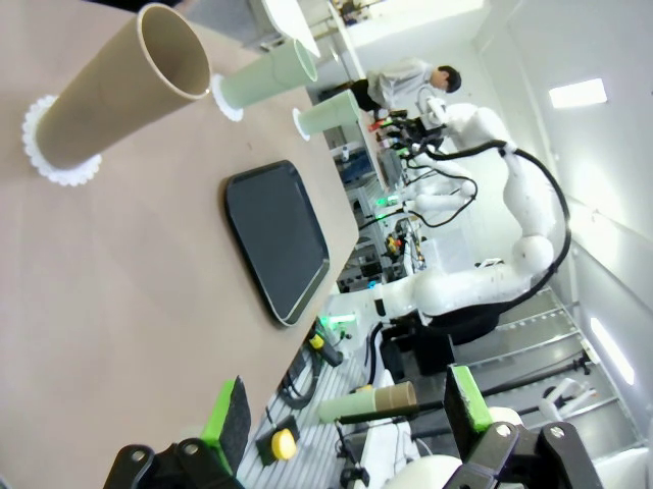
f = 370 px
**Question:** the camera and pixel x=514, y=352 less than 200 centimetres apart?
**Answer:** nope

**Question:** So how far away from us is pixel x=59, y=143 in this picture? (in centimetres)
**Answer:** 24.7

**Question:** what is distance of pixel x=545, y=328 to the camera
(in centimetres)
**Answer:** 380.1

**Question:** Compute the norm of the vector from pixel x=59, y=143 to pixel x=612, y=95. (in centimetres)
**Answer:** 321.3

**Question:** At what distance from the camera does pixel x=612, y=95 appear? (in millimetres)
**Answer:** 2053

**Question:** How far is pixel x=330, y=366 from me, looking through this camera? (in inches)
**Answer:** 41.7

